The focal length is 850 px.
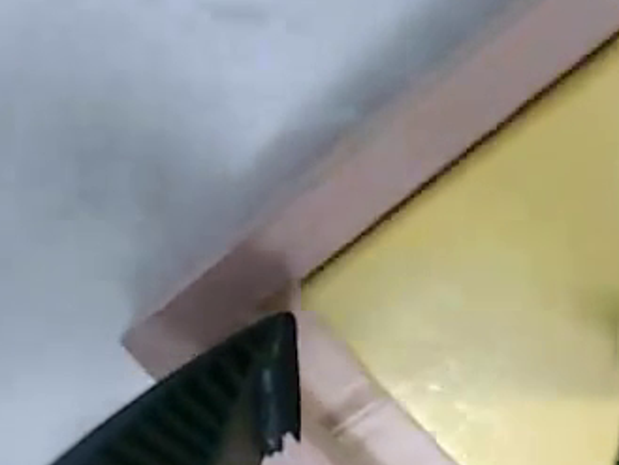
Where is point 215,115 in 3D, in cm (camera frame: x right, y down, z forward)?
(-1.3, -1.6, 11.5)

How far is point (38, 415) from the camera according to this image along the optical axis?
0.444 feet

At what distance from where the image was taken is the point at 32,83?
11.4 centimetres

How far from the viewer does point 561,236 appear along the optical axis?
12.0cm

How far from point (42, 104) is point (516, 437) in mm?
86

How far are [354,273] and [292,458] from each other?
1.36 inches

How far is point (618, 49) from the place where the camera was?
109mm

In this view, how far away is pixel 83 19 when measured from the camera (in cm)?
11.0

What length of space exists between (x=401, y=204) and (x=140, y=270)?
0.128 ft

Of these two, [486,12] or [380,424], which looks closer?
[486,12]

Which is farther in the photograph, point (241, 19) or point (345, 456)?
point (345, 456)

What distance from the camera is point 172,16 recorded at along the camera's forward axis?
110 millimetres

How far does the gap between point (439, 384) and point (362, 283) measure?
0.83 inches

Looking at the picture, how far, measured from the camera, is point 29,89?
0.375ft

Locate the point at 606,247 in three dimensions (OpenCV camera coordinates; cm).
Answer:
(4.2, 0.2, 12.0)

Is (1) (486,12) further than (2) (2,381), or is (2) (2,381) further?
(2) (2,381)

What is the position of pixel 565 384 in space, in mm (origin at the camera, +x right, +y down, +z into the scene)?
(39, 23, 129)

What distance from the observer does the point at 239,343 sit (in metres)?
0.121

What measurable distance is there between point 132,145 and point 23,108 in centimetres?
1.5

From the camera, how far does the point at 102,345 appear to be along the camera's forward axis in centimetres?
13.0
